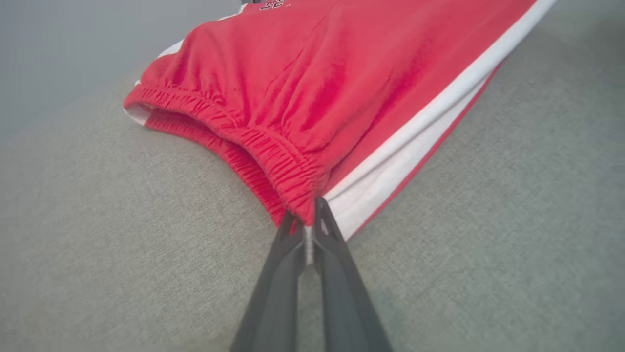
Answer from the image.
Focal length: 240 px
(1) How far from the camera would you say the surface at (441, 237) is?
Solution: 0.136 metres.
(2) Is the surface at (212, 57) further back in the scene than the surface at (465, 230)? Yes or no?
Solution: Yes.
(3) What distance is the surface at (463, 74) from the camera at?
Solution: 0.141 metres.
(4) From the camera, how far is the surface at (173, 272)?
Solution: 0.134 metres.
